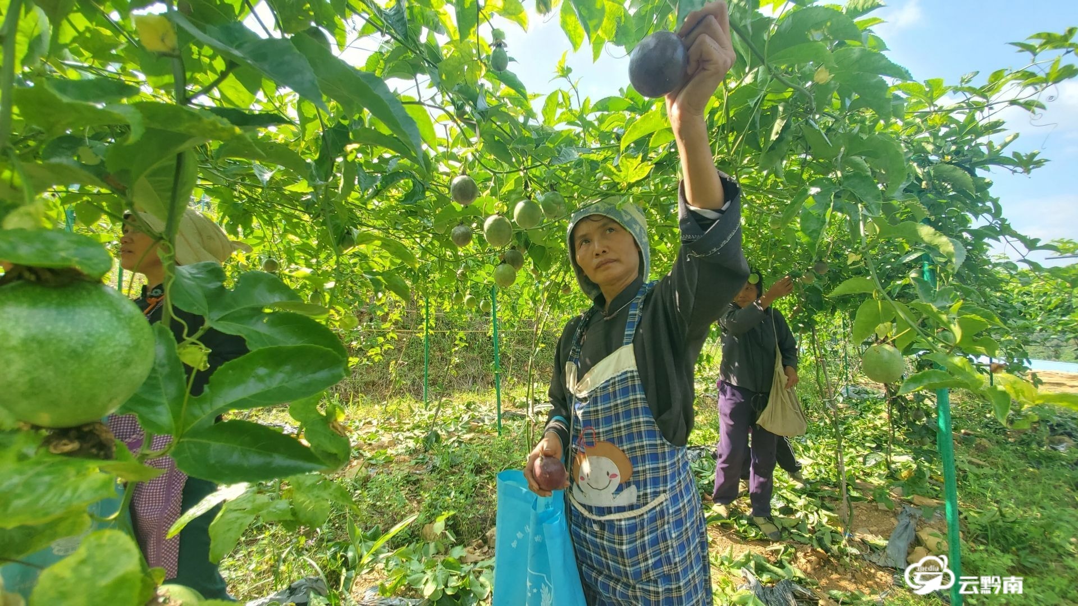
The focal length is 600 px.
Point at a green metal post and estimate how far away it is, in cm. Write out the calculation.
Pixel: (948, 472)
Edges: (928, 259), (960, 605)
Size in the image = sqrt((960 - 928)^2 + (605 - 259)^2) = 347 px
True size ≈ 138.2 cm
Depth = focal length * true size / size in the image = 600 * 138.2 / 347 = 239.0 cm
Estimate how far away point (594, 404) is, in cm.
161.9
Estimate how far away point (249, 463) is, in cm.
68.4
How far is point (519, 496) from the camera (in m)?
1.592
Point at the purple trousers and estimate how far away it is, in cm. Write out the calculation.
Pixel: (738, 449)
Edges: (736, 386), (753, 514)
Size in the image = sqrt((753 - 736)^2 + (514 - 386)^2) = 129 px
True size ≈ 73.2 cm
Depth = focal length * true size / size in the image = 600 * 73.2 / 129 = 340.5 cm
